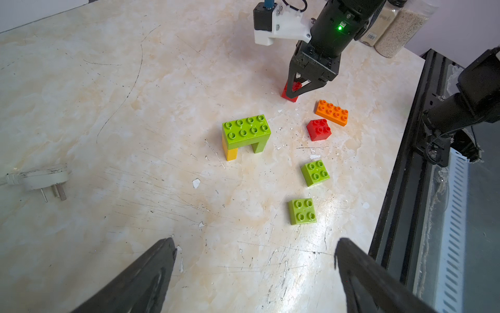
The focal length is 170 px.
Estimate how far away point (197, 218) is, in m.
0.24
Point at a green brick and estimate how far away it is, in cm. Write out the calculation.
Pixel: (301, 206)
Edge pixels: (289, 212), (314, 209)
Size in the image = sqrt((314 - 289)**2 + (212 - 209)**2) = 25 px
True size ~ 3.6 cm
Depth = focal length * true size / size in the image = 170 * 3.6 / 25 = 24.5 cm
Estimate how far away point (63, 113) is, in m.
0.27
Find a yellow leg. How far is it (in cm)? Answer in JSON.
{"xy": [231, 153], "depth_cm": 26.4}
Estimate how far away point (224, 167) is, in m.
0.28
